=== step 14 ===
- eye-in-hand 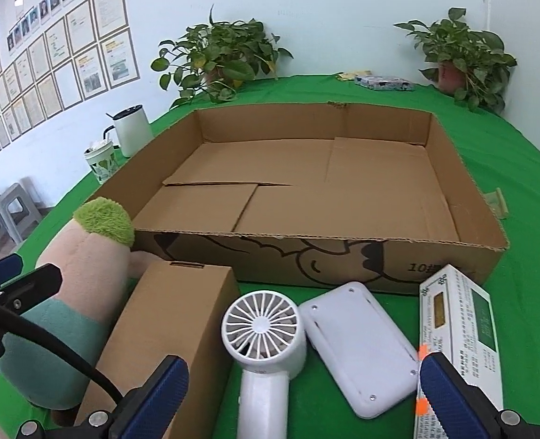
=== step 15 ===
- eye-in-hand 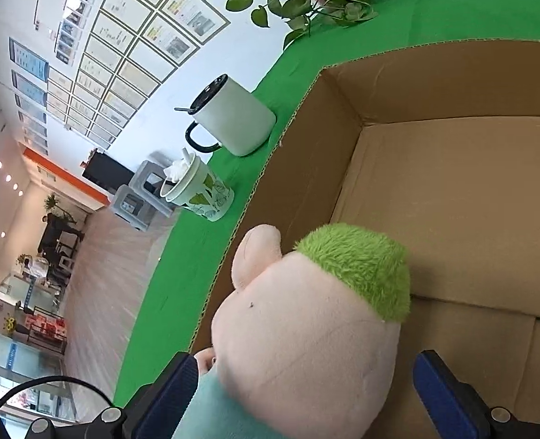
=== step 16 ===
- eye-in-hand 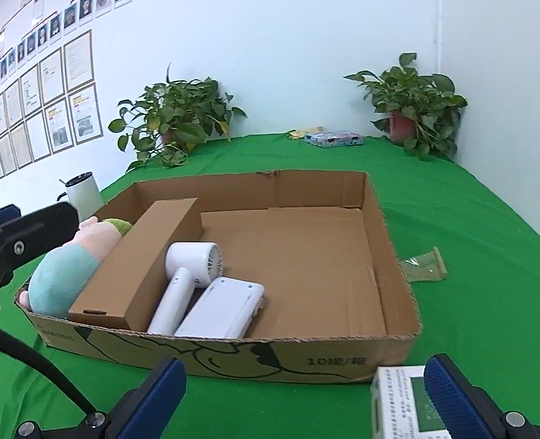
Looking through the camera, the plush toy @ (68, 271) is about 26.8 centimeters away.
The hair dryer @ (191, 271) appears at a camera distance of 32.4 centimeters.
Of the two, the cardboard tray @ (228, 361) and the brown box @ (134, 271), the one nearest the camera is the cardboard tray.
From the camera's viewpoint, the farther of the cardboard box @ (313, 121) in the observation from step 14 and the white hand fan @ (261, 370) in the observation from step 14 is the cardboard box.
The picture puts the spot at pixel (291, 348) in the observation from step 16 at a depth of 20.3 centimeters.
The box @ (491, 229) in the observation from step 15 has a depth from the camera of 12.1 centimeters.
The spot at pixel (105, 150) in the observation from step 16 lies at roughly 122.5 centimeters from the camera.
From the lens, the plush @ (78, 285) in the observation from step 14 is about 17.8 centimeters away.
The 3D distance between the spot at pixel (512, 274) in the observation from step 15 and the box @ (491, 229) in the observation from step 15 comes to 2.8 centimeters.
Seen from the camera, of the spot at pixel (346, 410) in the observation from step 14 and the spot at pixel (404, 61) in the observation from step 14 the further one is the spot at pixel (404, 61) in the observation from step 14.
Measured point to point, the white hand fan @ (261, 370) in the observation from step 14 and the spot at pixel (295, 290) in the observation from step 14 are 10.7 centimeters apart.
